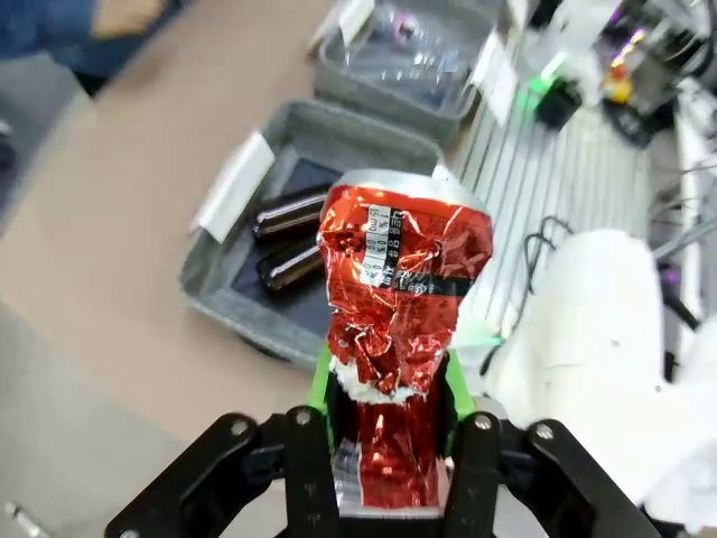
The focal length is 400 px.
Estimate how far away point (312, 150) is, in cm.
54.2
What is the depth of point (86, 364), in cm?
44.5
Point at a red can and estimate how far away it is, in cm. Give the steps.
Position in the image: (394, 325)
Edge pixels: (360, 446), (419, 175)
Apparent size = √((419 − 360)² + (446 − 175)²) = 277 px
Real size ≈ 8.7 cm
Distance = focal length × real size / apparent size = 400 × 8.7 / 277 = 12.6 cm
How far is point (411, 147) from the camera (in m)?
0.51
